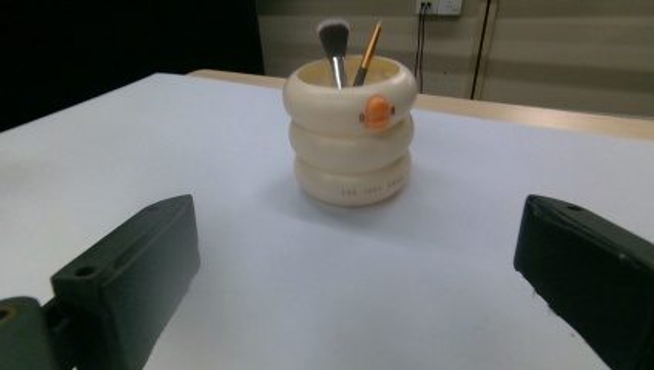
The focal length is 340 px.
Estimate the distance that separates the makeup brush at (335, 47) and the holder at (350, 130). -> about 85 mm
How broad is the holder? -> about 97 mm
camera to the holder distance pls -> about 232 mm
